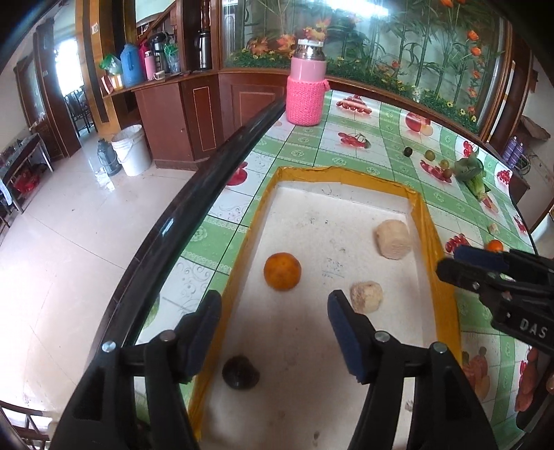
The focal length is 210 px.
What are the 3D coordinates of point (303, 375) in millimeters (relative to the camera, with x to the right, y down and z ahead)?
(23, 108, 142)

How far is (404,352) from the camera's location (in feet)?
0.20

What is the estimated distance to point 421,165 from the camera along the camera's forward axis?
1.140 ft

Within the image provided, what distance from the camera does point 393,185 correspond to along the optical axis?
8.77 inches

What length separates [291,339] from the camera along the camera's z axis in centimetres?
16.0

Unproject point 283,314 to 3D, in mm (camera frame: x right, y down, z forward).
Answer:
(9, 65, 172)

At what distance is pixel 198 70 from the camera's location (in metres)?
1.02

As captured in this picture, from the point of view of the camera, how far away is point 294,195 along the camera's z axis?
0.26m

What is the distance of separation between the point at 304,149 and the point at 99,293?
4.131ft

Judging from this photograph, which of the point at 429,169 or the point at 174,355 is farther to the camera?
the point at 429,169

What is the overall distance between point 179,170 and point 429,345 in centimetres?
173.0

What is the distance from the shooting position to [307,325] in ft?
0.55

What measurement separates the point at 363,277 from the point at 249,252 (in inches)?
4.51

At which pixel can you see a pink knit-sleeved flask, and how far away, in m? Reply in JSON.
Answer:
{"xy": [306, 83], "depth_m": 0.312}

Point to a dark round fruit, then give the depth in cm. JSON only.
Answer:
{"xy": [240, 373], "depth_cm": 12.4}

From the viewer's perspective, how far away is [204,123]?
123.8 cm

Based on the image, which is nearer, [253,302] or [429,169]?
[253,302]

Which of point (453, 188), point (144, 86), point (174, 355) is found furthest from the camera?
point (144, 86)

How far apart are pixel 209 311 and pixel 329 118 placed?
0.49 m
